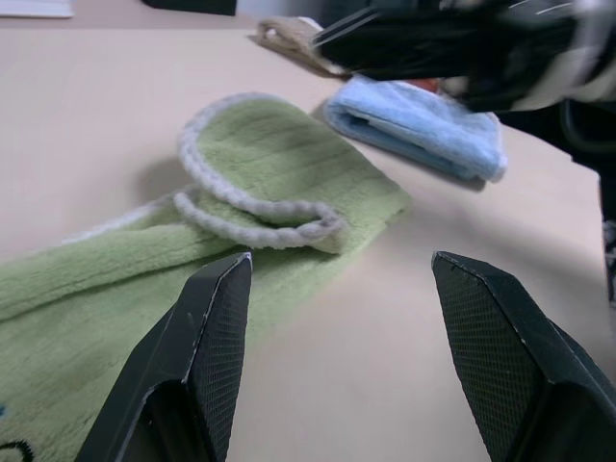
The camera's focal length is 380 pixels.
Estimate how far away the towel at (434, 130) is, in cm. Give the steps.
Real span ≈ 17.3 cm
Opposite edges: (336, 94), (506, 157)
Span in pixels = sqrt((506 - 336)^2 + (157 - 94)^2) = 181 px
Depth = focal length * real span / span in pixels = 380 * 17.3 / 181 = 36.3 cm
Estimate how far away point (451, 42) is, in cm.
18.3
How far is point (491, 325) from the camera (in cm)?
7.2
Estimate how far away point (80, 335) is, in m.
0.139
